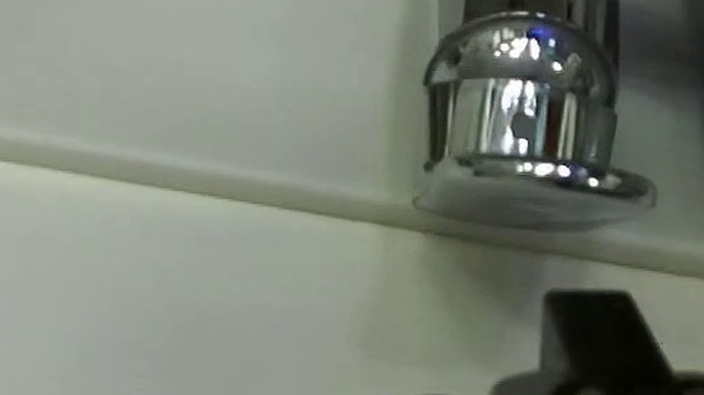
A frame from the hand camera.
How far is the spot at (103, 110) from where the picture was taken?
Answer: It's about 31.9 cm away.
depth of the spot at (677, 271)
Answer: That's 30.1 cm.
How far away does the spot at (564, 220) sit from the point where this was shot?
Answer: Around 26.1 cm.
